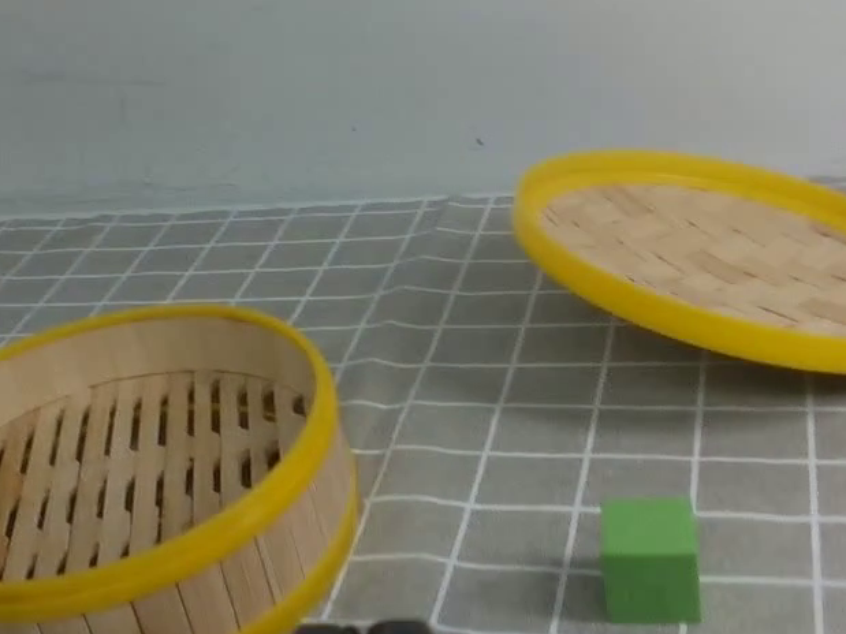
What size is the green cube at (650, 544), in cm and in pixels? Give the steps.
Real span: about 4.9 cm
Edge pixels: (650, 499), (650, 622)
Span in the image = 622 - 499 = 123 px
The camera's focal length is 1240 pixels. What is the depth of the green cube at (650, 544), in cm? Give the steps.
Depth = focal length * real span / span in the image = 1240 * 4.9 / 123 = 49.4 cm
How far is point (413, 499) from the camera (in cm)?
59.5
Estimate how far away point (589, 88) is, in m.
0.833
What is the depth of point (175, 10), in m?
0.897
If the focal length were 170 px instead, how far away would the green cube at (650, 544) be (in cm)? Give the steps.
Depth = focal length * real span / span in the image = 170 * 4.9 / 123 = 6.8 cm
